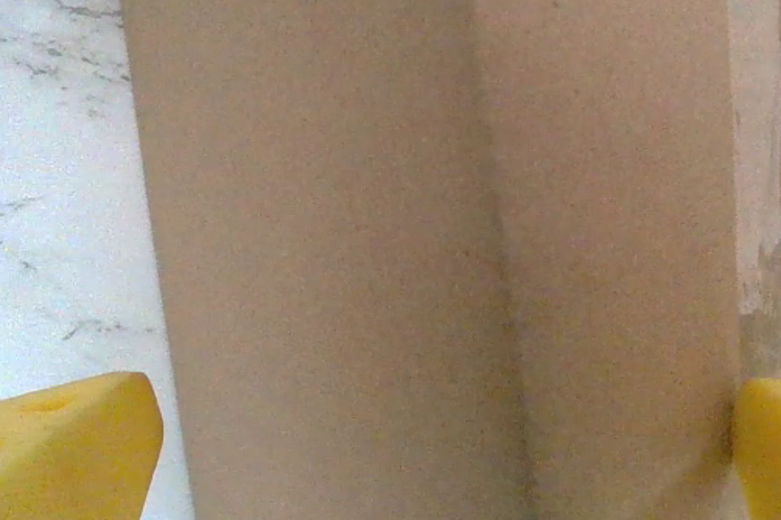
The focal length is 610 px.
### Check whether the cardboard box at pixel column 439, row 78 sits less than 4 inches away from the jaw tips.
yep

